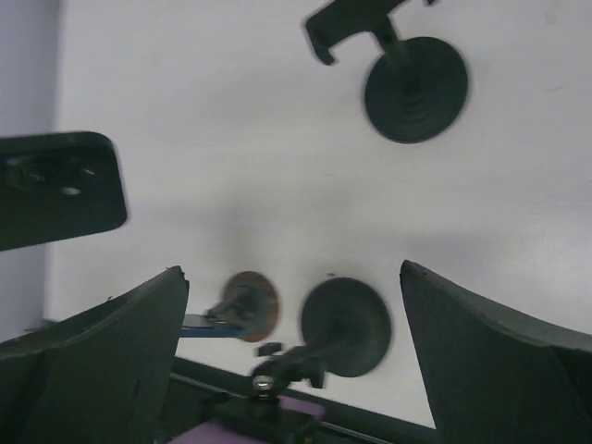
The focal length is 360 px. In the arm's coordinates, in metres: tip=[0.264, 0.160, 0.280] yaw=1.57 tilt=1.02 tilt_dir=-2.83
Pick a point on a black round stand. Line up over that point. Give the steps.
Black round stand: pixel (344, 316)
Going straight down, the gripper lands at: (412, 256)
Error right in the picture ≈ -0.071 m
Error up in the picture ≈ -0.066 m
Picture right, in the arm's axes = (cos(yaw), sin(yaw)) = (cos(1.57), sin(1.57)) = (0.001, 1.000)
Picture up, in the arm's axes = (-sin(yaw), cos(yaw)) = (-1.000, 0.001)
Move = error right × picture right + error up × picture up = -0.071 × (0.001, 1.000) + (-0.066) × (-1.000, 0.001) = (0.066, -0.071) m
Target = tip + move = (0.264, 0.160) + (0.066, -0.071) = (0.330, 0.089) m
Distance to move = √(0.066² + (-0.071)²) = 0.097 m
Lined up to begin with (within 0.02 m)? 0.097 ≥ 0.02, so no
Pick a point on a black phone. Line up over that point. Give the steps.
Black phone: pixel (60, 180)
Going straight down, the gripper lands at: (412, 256)
Error right in the picture ≈ -0.091 m
Error up in the picture ≈ 0.039 m
Picture right, in the arm's axes = (cos(yaw), sin(yaw)) = (cos(1.57), sin(1.57)) = (0.001, 1.000)
Picture up, in the arm's axes = (-sin(yaw), cos(yaw)) = (-1.000, 0.001)
Move = error right × picture right + error up × picture up = -0.091 × (0.001, 1.000) + 0.039 × (-1.000, 0.001) = (-0.039, -0.091) m
Target = tip + move = (0.264, 0.160) + (-0.039, -0.091) = (0.225, 0.069) m
Distance to move = √((-0.039)² + (-0.091)²) = 0.099 m
Lined up to begin with (within 0.02 m)? 0.099 ≥ 0.02, so no
